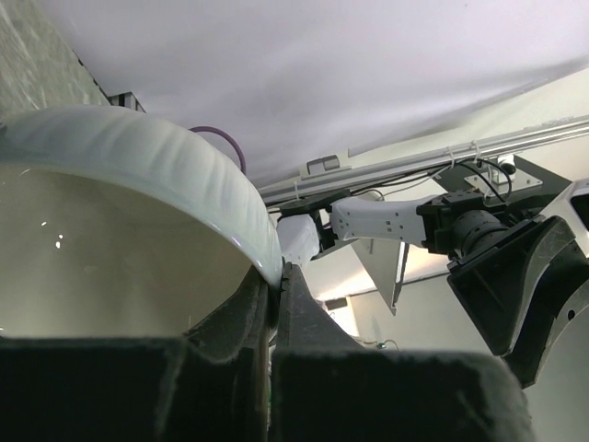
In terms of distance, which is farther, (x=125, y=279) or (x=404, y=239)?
(x=404, y=239)

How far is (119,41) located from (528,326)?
1.619 ft

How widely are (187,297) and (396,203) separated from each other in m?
0.438

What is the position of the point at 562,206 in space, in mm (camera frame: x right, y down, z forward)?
(227, -12, 332)

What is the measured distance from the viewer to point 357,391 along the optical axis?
31 millimetres

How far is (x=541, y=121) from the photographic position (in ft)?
3.149

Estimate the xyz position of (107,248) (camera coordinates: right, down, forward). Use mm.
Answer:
(-82, 12, 175)

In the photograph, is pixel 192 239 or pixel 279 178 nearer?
pixel 192 239

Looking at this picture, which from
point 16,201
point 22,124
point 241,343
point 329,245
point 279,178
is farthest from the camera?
point 279,178

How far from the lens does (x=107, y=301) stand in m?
0.174

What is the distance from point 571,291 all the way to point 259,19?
1.387 feet

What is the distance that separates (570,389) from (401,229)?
2.561m

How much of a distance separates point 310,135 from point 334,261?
1.237m

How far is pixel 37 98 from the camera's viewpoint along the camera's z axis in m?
0.313

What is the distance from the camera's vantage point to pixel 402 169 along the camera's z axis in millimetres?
773

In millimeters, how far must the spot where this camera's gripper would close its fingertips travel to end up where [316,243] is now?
477

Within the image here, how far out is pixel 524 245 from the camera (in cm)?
31.2

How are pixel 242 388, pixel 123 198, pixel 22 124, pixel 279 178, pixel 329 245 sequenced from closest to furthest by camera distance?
pixel 242 388 → pixel 22 124 → pixel 123 198 → pixel 329 245 → pixel 279 178

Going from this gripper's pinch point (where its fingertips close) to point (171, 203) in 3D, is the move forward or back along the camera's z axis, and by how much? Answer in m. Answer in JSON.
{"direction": "back", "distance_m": 0.051}

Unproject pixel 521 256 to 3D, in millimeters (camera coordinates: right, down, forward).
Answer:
(179, 28, 310)

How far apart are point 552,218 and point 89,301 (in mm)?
322

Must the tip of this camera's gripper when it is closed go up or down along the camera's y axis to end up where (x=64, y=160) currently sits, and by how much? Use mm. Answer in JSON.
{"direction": "up", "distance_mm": 32}

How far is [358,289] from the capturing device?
2.626m

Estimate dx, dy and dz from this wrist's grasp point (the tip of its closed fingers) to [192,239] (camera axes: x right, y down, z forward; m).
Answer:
(-0.039, -0.010, 0.024)

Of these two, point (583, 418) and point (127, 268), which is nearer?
point (127, 268)

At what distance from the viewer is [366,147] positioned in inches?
31.74

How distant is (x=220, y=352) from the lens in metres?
0.068
